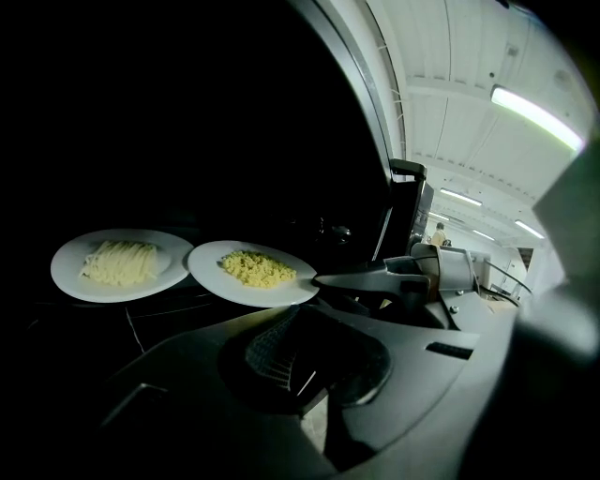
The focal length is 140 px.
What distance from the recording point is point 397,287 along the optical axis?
101mm

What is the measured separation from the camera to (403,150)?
84.53 inches

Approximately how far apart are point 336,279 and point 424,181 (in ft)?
0.549

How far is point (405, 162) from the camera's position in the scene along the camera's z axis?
0.454 ft

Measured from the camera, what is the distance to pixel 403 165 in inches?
5.43

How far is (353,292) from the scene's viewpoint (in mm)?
120

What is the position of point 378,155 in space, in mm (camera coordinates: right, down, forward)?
(56, -58, 84)

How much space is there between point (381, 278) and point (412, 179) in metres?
0.142

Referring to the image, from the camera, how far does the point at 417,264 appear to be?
0.107 meters

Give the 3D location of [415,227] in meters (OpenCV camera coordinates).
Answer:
(0.152, -0.014, 0.154)

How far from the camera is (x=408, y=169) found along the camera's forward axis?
0.447 feet

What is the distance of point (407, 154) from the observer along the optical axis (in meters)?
2.128

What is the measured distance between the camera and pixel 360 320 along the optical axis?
7.1cm

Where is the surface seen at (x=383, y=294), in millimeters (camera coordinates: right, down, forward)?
(74, 50, 108)

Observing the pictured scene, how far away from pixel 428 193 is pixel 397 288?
0.153m
